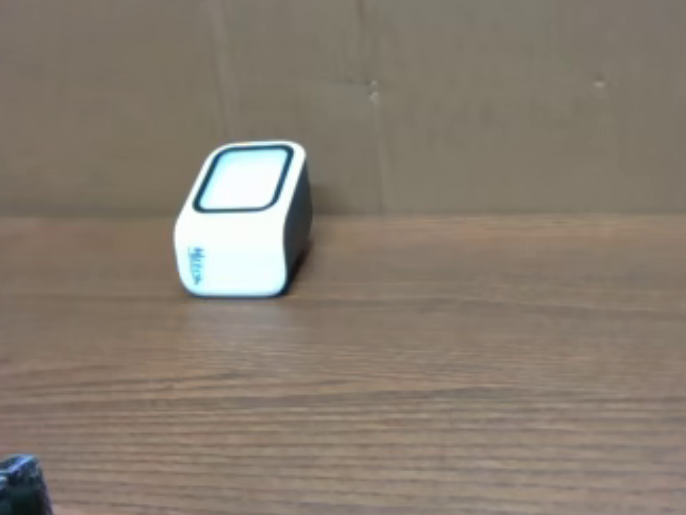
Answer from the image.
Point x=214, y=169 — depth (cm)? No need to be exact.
Looks like 58 cm.
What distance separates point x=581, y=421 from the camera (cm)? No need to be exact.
Maybe 37 cm.
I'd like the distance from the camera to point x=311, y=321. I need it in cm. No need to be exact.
Around 49 cm.
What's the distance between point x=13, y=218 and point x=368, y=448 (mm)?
They're about 580 mm apart.
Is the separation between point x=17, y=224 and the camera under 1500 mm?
yes
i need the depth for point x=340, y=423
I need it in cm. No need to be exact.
It's about 39 cm away.
